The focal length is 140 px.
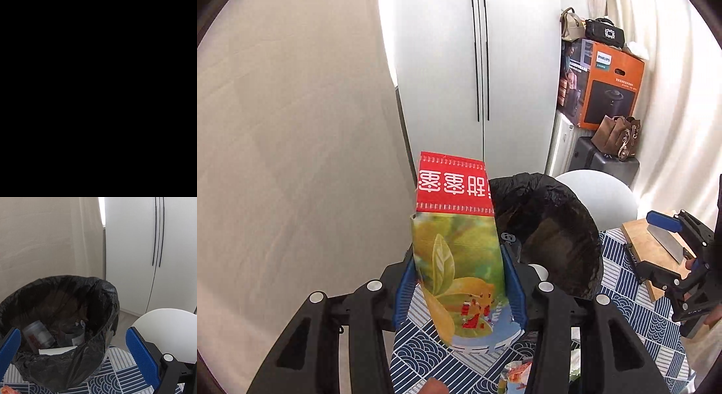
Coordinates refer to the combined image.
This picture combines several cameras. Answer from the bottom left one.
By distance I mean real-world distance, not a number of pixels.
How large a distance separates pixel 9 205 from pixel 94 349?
2.100 ft

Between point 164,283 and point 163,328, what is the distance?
862 mm

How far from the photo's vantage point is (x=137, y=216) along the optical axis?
984 mm

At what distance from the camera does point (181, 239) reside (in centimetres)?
89.8

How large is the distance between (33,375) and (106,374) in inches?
8.03

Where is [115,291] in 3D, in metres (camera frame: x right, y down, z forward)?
(0.034, -0.009, 0.276)

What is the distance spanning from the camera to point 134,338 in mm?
102

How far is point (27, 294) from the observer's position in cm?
32.0

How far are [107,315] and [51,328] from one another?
0.713 ft

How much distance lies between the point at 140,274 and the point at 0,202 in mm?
1187

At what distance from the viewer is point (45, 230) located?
0.647 meters

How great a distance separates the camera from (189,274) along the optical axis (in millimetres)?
992

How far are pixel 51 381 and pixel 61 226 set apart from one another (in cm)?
79.4

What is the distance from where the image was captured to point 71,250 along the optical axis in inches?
34.24

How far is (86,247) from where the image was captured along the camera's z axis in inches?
40.24

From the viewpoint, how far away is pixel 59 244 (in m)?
0.765

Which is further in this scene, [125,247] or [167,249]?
[125,247]

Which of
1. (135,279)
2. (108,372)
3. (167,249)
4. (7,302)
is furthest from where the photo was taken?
(135,279)

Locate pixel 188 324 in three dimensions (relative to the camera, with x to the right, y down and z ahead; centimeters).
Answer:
(29.8, 9.4, 38.1)

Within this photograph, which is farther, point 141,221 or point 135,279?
point 135,279

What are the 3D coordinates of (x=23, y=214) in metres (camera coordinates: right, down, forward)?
(-0.332, -0.380, 0.501)

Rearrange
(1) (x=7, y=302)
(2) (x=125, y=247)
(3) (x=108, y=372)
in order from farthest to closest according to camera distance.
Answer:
(2) (x=125, y=247) → (3) (x=108, y=372) → (1) (x=7, y=302)

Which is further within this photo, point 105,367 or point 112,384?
point 105,367
